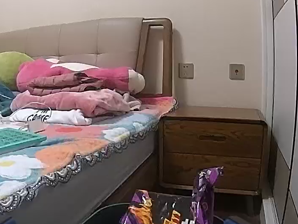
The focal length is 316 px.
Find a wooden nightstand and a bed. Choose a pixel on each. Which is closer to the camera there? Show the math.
Wooden nightstand: at (214, 149), depth ~ 134.2 cm
Bed: at (1, 171), depth ~ 62.4 cm
Comparison: 62.4 < 134.2
Closer: bed
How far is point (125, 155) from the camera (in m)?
1.067
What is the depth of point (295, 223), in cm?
68.2
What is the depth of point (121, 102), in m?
1.250
